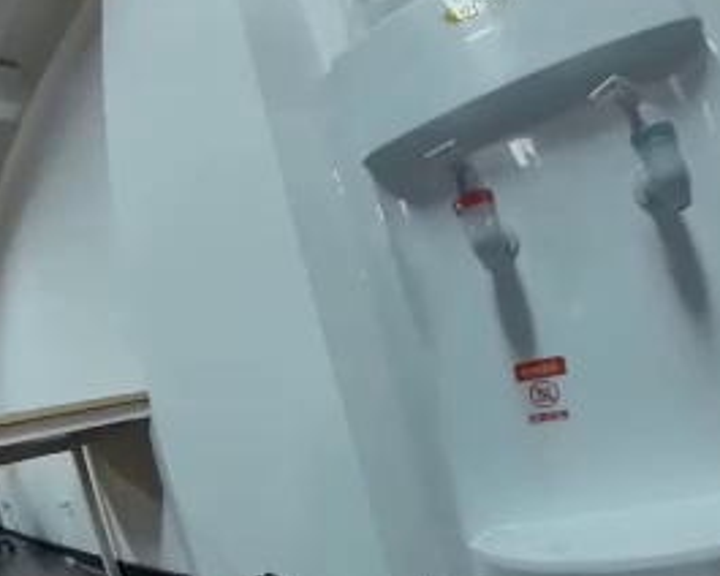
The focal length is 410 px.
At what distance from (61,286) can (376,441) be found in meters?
1.928

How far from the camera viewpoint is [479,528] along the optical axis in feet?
0.769

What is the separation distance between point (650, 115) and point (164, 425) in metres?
0.874

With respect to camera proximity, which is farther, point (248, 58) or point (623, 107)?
point (248, 58)

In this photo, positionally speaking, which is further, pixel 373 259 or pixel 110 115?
pixel 110 115

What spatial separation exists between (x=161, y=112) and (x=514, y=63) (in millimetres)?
806

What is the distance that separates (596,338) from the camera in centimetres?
23.5

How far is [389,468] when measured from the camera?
0.534m

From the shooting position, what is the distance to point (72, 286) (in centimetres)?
166.9

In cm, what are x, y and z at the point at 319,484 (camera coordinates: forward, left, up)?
(52.5, 5.9, -27.4)

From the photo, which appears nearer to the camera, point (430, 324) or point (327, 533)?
point (430, 324)

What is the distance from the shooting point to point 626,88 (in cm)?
19.0

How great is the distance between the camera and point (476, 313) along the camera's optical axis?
0.275 metres

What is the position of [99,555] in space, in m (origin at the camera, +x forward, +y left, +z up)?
(1.559, 1.348, -1.278)

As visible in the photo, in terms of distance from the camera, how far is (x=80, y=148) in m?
1.681

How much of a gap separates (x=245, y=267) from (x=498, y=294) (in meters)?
0.454

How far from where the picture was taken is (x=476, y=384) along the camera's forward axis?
0.266 metres

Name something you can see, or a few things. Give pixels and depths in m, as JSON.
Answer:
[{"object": "taps", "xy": [664, 169], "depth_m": 0.188}]
